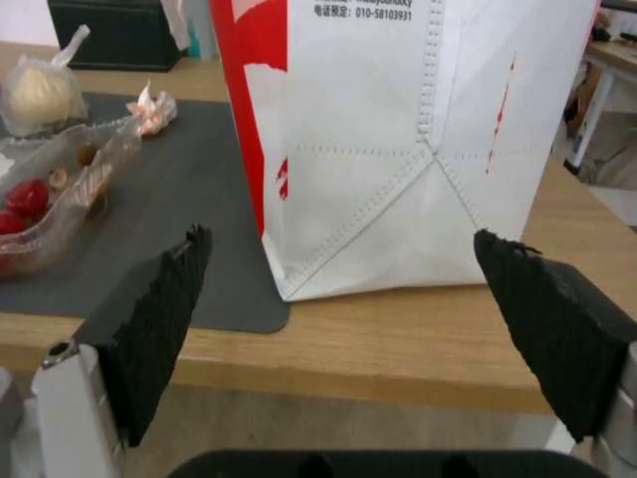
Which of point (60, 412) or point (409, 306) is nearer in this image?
point (60, 412)

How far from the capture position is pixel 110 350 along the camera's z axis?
0.073 metres

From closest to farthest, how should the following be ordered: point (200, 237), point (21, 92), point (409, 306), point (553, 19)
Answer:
point (200, 237), point (553, 19), point (409, 306), point (21, 92)

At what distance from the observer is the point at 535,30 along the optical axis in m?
0.201

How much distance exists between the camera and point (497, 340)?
0.858ft

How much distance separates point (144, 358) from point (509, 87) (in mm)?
236

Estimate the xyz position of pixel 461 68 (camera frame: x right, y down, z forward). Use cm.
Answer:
(9.1, -8.1, 20.4)

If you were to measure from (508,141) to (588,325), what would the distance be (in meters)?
0.175

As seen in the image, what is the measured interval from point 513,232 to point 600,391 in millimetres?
210

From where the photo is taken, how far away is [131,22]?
614 mm

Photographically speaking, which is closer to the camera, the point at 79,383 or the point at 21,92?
the point at 79,383

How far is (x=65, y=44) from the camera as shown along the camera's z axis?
637 mm

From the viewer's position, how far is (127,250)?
304mm

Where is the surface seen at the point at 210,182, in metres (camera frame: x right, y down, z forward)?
(-0.133, -0.051, 0.394)

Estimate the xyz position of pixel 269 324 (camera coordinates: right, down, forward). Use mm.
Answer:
(-39, 50, 254)

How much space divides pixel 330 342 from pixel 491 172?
151 mm

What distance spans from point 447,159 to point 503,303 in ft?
0.420

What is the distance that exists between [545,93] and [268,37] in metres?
0.190

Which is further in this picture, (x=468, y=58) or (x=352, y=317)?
(x=352, y=317)

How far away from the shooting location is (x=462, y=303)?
0.925ft

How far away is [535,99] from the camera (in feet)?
0.721

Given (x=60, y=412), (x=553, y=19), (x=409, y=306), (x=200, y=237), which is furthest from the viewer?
(x=409, y=306)

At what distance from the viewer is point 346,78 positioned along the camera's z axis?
0.666 feet
